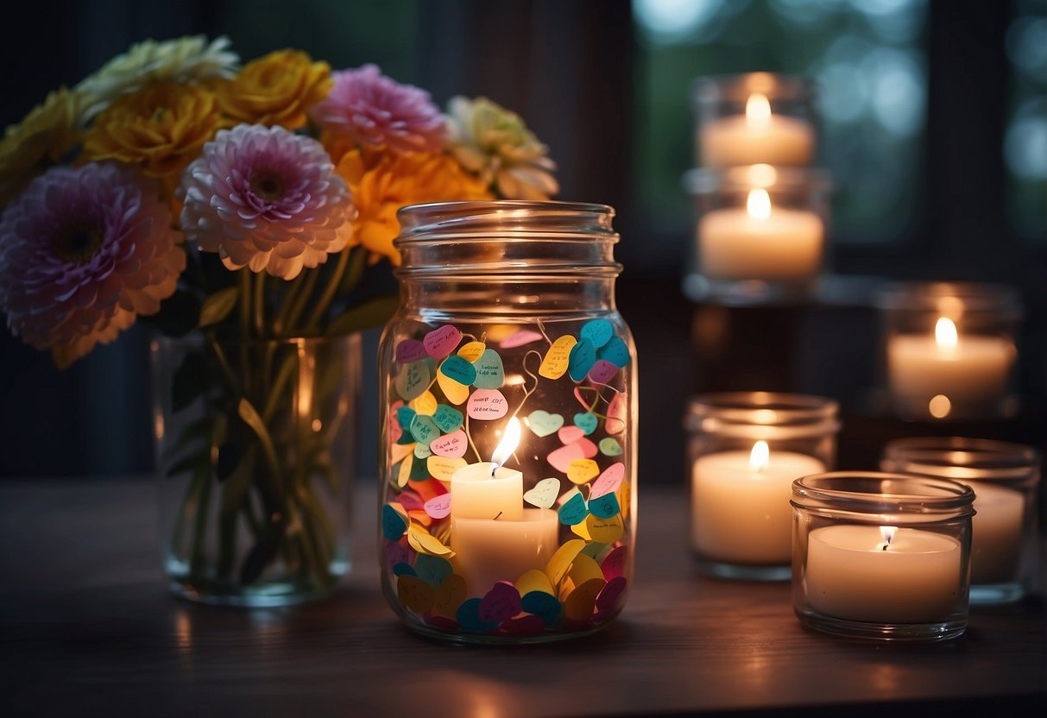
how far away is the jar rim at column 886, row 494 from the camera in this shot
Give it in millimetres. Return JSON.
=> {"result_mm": 529}
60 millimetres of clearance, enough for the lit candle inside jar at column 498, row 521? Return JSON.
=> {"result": true}
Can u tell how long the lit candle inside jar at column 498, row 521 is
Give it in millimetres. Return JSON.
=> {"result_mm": 49}
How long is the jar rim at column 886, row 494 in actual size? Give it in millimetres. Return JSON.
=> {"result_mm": 59}
